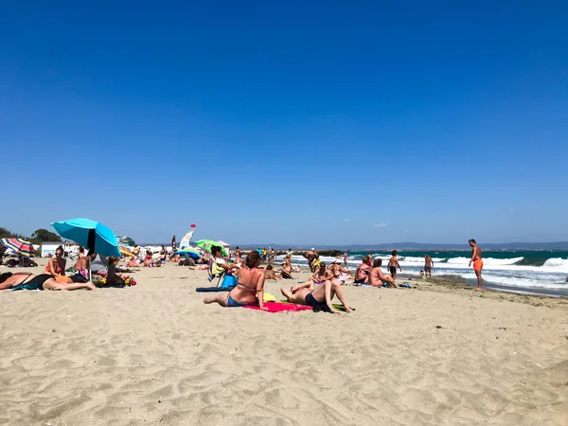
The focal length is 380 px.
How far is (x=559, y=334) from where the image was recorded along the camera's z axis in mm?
6363

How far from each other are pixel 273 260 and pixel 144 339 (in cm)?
4257

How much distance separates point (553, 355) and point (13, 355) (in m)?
6.62

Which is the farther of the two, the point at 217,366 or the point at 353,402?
the point at 217,366

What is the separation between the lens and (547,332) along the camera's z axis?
6414 millimetres

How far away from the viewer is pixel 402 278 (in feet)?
65.7

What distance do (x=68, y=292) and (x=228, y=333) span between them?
4833 mm

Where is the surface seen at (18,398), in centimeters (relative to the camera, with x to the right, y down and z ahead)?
(-210, 147, 298)

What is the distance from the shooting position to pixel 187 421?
2773 mm

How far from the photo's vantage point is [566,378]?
425 cm

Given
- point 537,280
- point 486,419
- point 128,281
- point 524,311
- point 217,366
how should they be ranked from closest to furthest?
point 486,419
point 217,366
point 524,311
point 128,281
point 537,280

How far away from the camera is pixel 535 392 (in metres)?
3.87

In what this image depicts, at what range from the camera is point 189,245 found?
1078 inches

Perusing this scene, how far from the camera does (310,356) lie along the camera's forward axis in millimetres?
4391

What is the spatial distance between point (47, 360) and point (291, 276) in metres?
12.1

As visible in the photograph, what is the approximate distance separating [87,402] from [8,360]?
149 centimetres

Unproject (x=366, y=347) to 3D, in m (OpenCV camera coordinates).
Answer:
(1.06, 1.73, 4.82)

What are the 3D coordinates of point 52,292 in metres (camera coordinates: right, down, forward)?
(-4.85, 1.68, 7.89)

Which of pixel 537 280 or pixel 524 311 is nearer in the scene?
pixel 524 311

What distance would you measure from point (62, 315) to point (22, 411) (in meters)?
3.12

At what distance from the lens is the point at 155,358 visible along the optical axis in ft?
13.3

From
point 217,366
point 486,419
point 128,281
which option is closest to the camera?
point 486,419

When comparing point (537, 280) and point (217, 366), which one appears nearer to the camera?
point (217, 366)
